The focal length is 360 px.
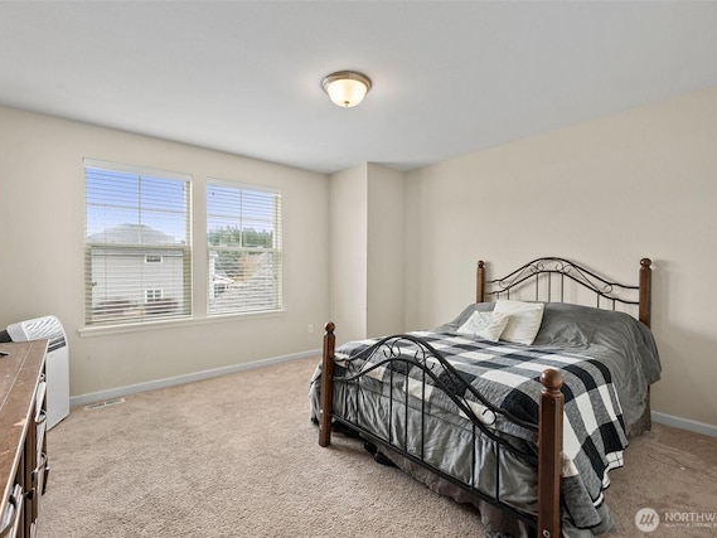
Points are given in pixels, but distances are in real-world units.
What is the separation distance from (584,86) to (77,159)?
3996 mm

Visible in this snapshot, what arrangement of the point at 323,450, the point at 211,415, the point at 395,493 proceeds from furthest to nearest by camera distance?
1. the point at 211,415
2. the point at 323,450
3. the point at 395,493

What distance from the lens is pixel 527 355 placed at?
233cm

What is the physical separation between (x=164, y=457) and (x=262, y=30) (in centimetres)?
259

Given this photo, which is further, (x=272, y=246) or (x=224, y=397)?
(x=272, y=246)

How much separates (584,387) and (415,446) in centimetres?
91

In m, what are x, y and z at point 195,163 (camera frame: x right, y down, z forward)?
(-1.68, -1.09, 3.72)

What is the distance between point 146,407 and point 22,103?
2561 mm

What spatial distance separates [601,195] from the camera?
3.11 m

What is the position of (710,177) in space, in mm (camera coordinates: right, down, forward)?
(2474, -648, 2645)

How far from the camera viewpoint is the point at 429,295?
14.6 ft

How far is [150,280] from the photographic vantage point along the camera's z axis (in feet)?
11.4

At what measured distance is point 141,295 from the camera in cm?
343

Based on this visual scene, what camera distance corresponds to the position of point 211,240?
12.7ft

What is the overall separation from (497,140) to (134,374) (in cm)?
414

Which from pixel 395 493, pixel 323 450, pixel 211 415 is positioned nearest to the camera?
pixel 395 493

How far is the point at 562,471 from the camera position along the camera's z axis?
4.79 ft

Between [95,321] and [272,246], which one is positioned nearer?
[95,321]

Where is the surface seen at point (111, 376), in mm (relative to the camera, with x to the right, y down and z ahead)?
(-2240, 971, 3234)

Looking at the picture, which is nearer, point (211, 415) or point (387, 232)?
point (211, 415)

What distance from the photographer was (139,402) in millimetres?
3132

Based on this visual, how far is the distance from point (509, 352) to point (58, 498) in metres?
2.71

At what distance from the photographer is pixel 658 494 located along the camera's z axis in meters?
1.98
